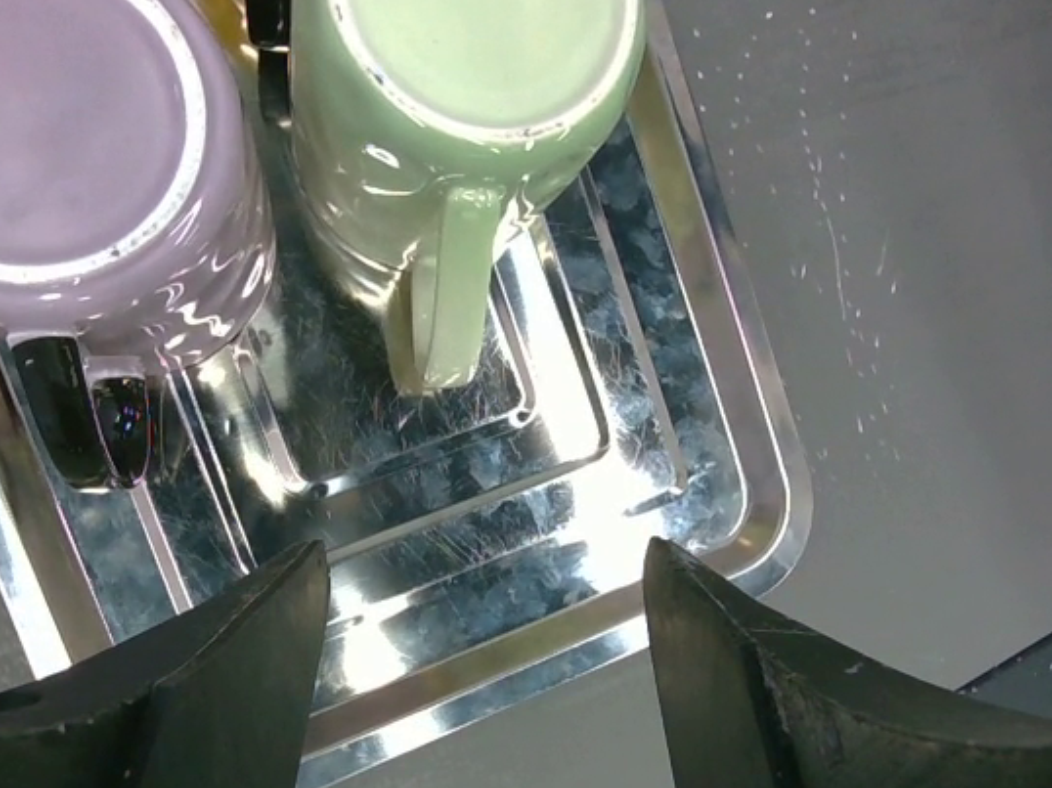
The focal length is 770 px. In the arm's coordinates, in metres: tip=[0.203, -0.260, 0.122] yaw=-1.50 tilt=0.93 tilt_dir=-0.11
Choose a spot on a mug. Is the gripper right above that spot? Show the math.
Mug: pixel (51, 173)
Where the gripper would land: (409, 532)
Error right in the image ≈ -0.084 m
Error up in the image ≈ 0.077 m
Image right, in the arm's axes = (cos(yaw), sin(yaw)) = (cos(-1.50), sin(-1.50)) = (0.071, -0.997)
Image up, in the arm's axes = (-sin(yaw), cos(yaw)) = (0.997, 0.071)
Move = error right × image right + error up × image up = -0.084 × (0.071, -0.997) + 0.077 × (0.997, 0.071) = (0.071, 0.089) m
New position = tip + move = (0.203, -0.260) + (0.071, 0.089) = (0.274, -0.171) m
Distance to move = √(0.071² + 0.089²) = 0.114 m
Lined up (within 0.02 m)? 0.114 ≥ 0.02, so no
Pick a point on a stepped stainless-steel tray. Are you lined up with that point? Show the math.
Stepped stainless-steel tray: pixel (487, 511)
Where the gripper would land: (409, 532)
Error right in the image ≈ 0.027 m
Error up in the image ≈ 0.007 m
Image right, in the arm's axes = (cos(yaw), sin(yaw)) = (cos(-1.50), sin(-1.50)) = (0.071, -0.997)
Image up, in the arm's axes = (-sin(yaw), cos(yaw)) = (0.997, 0.071)
Move = error right × image right + error up × image up = 0.027 × (0.071, -0.997) + 0.007 × (0.997, 0.071) = (0.009, -0.026) m
New position = tip + move = (0.203, -0.260) + (0.009, -0.026) = (0.212, -0.286) m
Distance to move = √(0.009² + (-0.026)²) = 0.028 m
Lined up (within 0.02 m)? 0.028 ≥ 0.02, so no
